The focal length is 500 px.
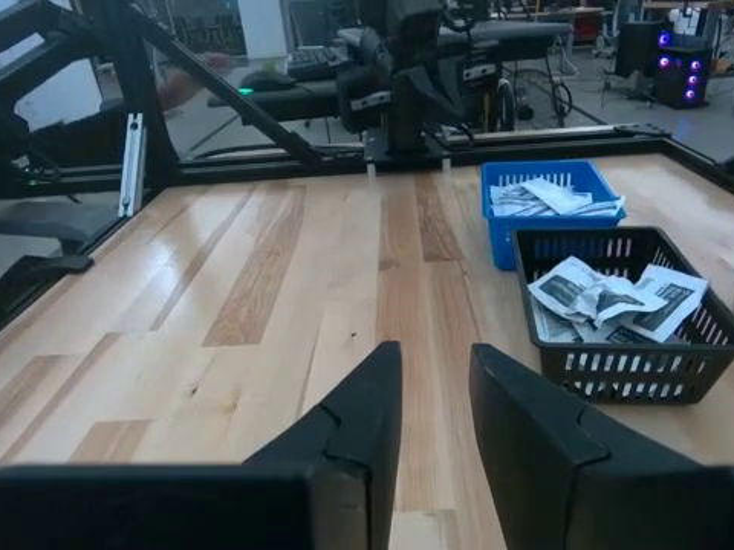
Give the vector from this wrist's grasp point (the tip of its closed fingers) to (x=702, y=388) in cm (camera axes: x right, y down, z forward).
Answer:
(17.0, 4.4, 15.5)

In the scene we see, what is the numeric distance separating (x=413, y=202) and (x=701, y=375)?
1.279 ft

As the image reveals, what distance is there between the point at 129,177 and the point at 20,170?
208mm

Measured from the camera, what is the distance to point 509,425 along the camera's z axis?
3.10 inches

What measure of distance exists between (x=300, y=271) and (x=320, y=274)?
2.0 cm

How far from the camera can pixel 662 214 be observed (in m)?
0.513

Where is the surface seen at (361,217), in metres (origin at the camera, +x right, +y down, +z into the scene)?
(-0.005, -0.066, 0.574)

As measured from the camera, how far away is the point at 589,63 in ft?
14.794

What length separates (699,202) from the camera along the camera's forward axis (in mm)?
531

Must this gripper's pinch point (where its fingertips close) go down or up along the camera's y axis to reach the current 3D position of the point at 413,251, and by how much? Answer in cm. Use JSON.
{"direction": "up", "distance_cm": 4.3}

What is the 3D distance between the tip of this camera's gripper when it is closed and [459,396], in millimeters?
206

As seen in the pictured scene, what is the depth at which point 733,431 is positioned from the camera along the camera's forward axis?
257 mm

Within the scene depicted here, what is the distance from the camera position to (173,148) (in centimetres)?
73.2

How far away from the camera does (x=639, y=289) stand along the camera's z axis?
32.1 centimetres

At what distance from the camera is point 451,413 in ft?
0.955

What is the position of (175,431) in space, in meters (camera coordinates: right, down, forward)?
(-0.115, 0.094, 0.302)

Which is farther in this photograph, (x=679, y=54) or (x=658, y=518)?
(x=679, y=54)

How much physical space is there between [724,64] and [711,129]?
1329mm

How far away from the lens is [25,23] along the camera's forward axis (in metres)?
0.626

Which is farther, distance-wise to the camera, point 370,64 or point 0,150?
point 0,150

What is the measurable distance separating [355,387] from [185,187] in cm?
71.7

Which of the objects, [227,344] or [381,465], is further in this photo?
[227,344]

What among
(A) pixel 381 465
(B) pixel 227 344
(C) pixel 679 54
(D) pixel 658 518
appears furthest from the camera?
(C) pixel 679 54

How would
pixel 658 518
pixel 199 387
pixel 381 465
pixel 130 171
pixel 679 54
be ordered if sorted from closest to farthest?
pixel 658 518
pixel 381 465
pixel 199 387
pixel 130 171
pixel 679 54

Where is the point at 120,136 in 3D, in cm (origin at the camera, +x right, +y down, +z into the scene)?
(-37.7, -21.2, 77.9)

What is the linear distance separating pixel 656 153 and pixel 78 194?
84.6 centimetres

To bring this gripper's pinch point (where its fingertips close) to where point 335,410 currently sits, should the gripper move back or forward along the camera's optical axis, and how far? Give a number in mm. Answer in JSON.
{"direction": "back", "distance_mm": 35}
